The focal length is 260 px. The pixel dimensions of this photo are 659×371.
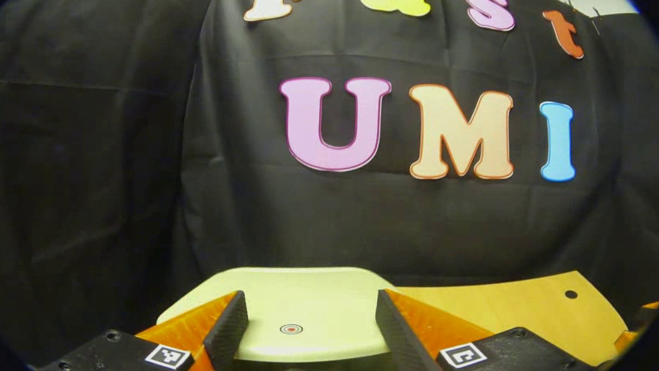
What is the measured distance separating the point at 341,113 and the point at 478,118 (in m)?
0.404

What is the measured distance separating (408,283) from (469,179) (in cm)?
43.3

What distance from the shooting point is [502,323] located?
404mm

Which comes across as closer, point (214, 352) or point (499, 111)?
point (214, 352)

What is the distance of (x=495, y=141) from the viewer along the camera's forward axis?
2.054 ft

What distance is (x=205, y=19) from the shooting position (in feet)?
2.090

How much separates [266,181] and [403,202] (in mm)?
418

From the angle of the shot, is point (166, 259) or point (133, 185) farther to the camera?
point (166, 259)

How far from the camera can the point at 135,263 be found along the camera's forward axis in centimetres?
53.6

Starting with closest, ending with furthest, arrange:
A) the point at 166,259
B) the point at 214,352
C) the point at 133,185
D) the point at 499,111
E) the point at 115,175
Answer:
the point at 214,352 → the point at 115,175 → the point at 133,185 → the point at 499,111 → the point at 166,259

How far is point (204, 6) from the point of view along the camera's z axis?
1.970ft

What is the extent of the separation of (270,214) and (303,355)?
701mm

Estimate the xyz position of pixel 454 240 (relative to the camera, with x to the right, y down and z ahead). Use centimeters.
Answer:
(39.4, 19.7, 71.5)

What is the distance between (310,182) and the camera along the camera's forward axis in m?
0.747

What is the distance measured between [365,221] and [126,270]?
0.717m

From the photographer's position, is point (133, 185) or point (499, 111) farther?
point (499, 111)

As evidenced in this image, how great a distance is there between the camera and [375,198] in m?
0.726

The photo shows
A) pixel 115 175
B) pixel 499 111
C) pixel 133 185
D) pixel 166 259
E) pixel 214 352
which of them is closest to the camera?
pixel 214 352

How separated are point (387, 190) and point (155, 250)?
0.736 metres

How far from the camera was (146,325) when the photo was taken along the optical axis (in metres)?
0.531

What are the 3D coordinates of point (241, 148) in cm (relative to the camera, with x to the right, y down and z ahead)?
(-27.7, -13.0, 76.0)

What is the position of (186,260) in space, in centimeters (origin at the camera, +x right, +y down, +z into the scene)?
(-52.7, 32.4, 80.5)

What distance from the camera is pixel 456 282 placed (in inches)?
29.54
